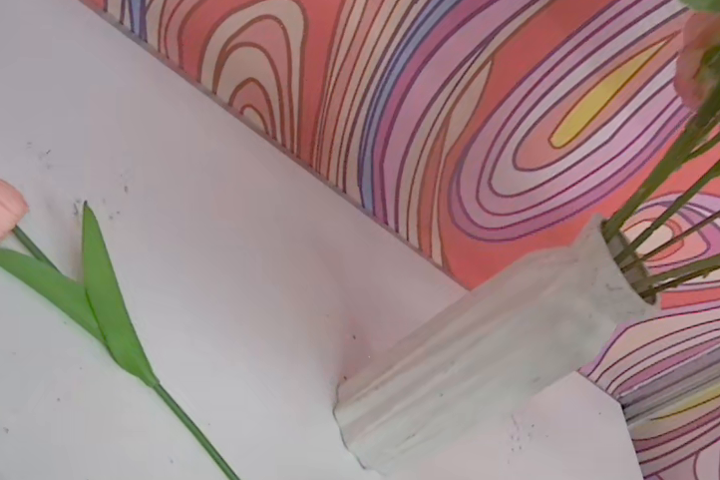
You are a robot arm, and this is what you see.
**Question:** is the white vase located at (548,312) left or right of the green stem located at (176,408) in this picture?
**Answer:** right

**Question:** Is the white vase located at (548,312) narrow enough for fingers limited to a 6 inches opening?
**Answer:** Yes.

